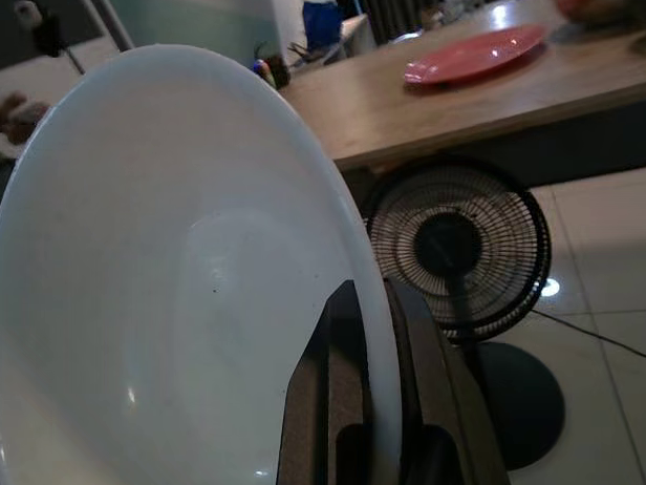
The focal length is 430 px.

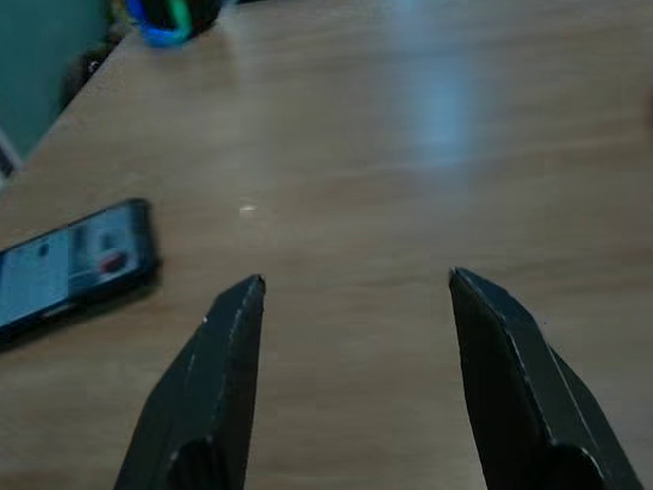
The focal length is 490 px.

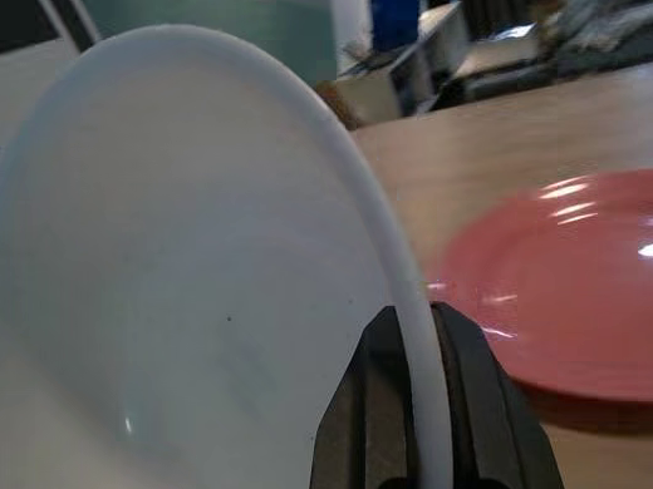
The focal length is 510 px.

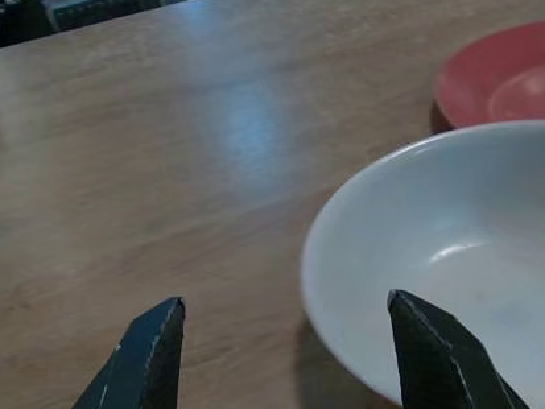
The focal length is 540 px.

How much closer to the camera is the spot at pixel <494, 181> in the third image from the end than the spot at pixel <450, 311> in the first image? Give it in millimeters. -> 451 mm
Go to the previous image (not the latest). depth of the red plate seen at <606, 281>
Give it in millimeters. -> About 262 mm
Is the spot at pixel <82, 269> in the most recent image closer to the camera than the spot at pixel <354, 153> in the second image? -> Yes
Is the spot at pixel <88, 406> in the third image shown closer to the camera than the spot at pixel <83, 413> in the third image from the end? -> Yes
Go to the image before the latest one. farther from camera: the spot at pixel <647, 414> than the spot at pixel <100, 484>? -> Yes
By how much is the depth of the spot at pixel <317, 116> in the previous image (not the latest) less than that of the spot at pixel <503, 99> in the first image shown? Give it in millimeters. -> 440 mm
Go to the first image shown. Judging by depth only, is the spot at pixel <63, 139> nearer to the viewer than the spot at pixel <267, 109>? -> No
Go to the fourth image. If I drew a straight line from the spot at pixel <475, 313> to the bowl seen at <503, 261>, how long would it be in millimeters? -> About 33 mm
